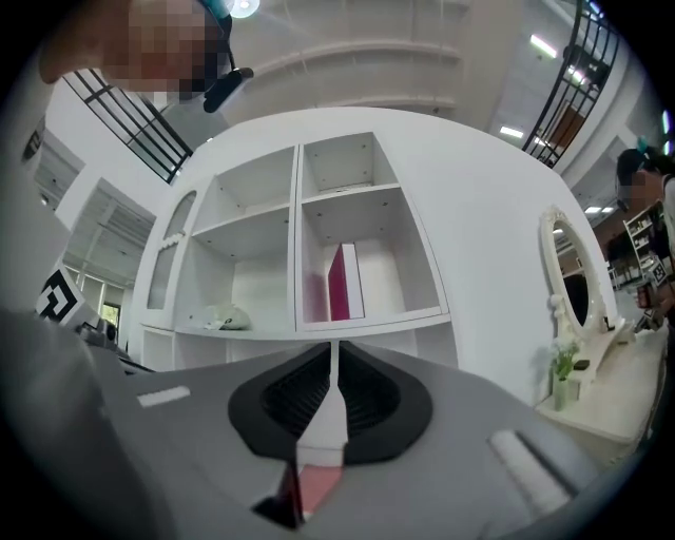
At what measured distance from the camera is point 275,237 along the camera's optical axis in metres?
0.529

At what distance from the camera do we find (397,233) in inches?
18.52

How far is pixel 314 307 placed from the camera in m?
0.379

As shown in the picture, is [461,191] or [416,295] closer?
[416,295]

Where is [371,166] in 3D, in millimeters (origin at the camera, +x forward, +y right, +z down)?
(609, 149, -433)

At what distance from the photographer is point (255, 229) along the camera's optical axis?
0.470m

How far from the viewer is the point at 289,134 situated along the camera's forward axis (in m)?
0.931

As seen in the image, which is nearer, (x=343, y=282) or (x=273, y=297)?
(x=343, y=282)

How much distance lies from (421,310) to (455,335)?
0.271ft

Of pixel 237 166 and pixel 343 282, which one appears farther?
pixel 237 166

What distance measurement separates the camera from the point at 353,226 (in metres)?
0.512

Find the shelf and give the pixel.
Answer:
[371, 316]

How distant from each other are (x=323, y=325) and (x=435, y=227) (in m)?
0.518

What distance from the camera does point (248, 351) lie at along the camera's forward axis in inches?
20.50

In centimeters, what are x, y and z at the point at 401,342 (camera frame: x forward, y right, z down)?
(46.5, 20.7, 24.2)

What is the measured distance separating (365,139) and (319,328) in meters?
0.642

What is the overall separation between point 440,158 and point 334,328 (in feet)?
3.163

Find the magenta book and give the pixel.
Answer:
(340, 283)

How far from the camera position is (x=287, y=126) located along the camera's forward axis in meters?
1.002
